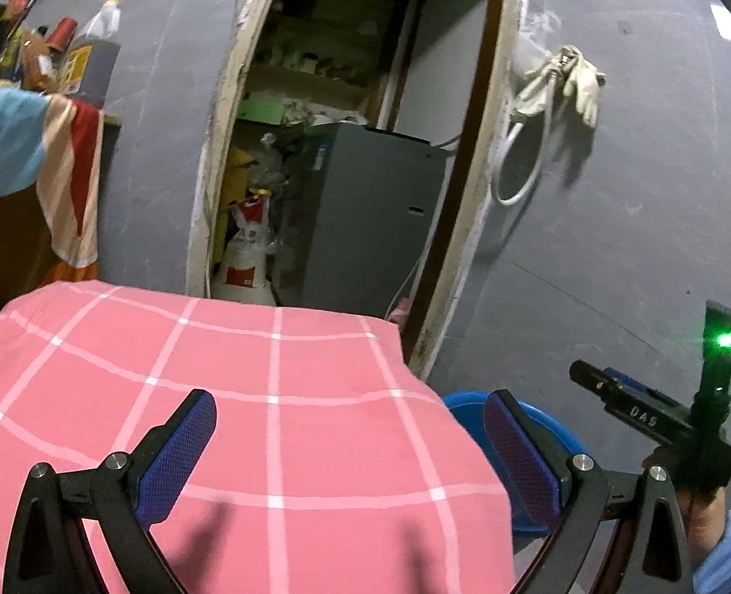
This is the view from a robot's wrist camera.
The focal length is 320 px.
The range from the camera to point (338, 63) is 1619 mm.
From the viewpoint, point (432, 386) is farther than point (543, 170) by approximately 349 mm.
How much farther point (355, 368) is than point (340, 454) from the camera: 99 mm.
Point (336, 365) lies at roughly 309 mm from the camera.
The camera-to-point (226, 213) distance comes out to 1470 mm.
